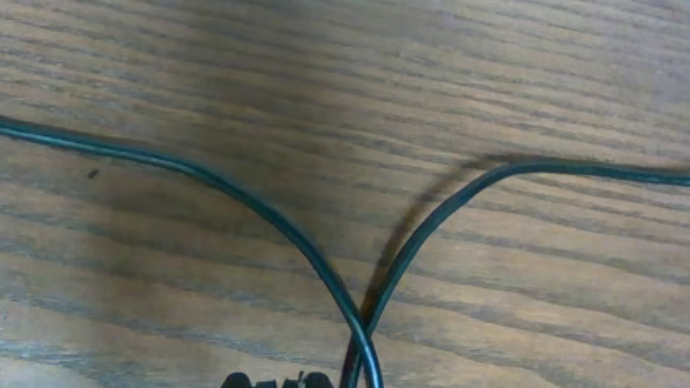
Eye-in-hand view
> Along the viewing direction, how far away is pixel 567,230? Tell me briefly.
0.209 m or so.
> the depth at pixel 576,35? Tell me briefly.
0.229 m.
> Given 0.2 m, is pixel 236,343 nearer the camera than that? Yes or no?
yes
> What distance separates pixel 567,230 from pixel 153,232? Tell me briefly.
Best guess: 0.148 m.
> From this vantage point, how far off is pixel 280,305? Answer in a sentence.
Pixel 280,305 sits about 0.167 m away.
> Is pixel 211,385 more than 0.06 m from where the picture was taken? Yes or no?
yes
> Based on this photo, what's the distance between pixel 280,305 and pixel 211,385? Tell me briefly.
Best guess: 0.031 m.
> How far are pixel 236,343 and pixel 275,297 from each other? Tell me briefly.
About 0.018 m apart.
